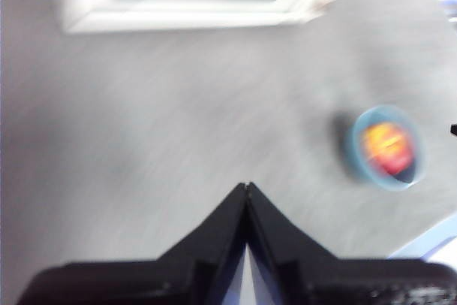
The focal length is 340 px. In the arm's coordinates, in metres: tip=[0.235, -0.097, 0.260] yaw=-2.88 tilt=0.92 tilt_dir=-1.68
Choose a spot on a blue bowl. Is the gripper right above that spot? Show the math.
Blue bowl: pixel (380, 113)
Where the gripper would land: (133, 268)
Error right in the image ≈ 0.322 m
Error up in the image ≈ 0.220 m
Image right, in the arm's axes = (cos(yaw), sin(yaw)) = (cos(-2.88), sin(-2.88)) = (-0.966, -0.259)
Image up, in the arm's axes = (-sin(yaw), cos(yaw)) = (0.259, -0.966)
Move = error right × image right + error up × image up = 0.322 × (-0.966, -0.259) + 0.220 × (0.259, -0.966) = (-0.254, -0.296) m
Goal = tip + move = (0.235, -0.097) + (-0.254, -0.296) = (-0.019, -0.393) m
Length of the move = √((-0.254)² + (-0.296)²) = 0.390 m
Lined up (within 0.02 m)? 0.390 ≥ 0.02, so no
